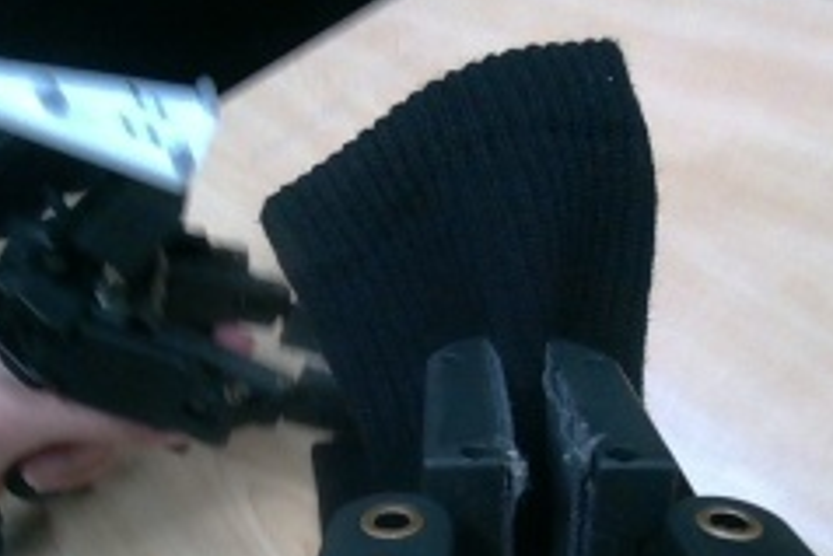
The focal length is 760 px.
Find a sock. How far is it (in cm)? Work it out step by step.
Pixel: (488, 229)
Edge pixels: (321, 341), (655, 196)
Size in the image = sqrt((655 - 321)^2 + (341 - 196)^2) = 364 px
Actual size: about 5.0 cm
Depth = focal length * actual size / size in the image = 760 * 5.0 / 364 = 10.4 cm
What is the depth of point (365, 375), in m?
0.101
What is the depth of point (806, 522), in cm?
27.0
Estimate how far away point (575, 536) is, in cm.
7.6
